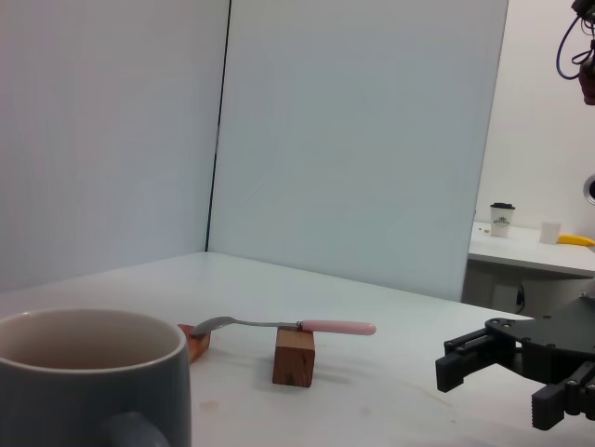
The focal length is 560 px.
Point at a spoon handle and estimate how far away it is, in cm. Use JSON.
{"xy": [354, 328], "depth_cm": 46.9}
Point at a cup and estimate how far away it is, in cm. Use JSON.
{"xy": [503, 211], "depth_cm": 175.0}
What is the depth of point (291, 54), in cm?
85.0
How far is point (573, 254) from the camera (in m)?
1.467
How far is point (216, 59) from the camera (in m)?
0.863
